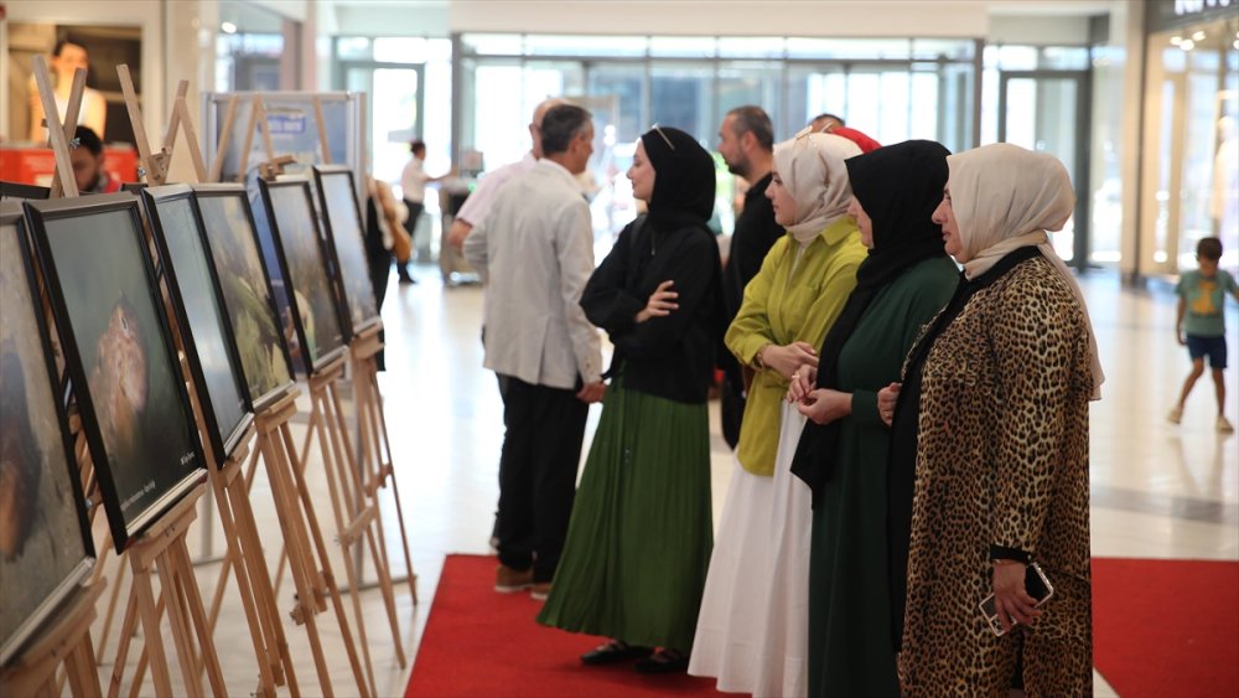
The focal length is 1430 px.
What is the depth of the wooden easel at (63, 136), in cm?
255.2
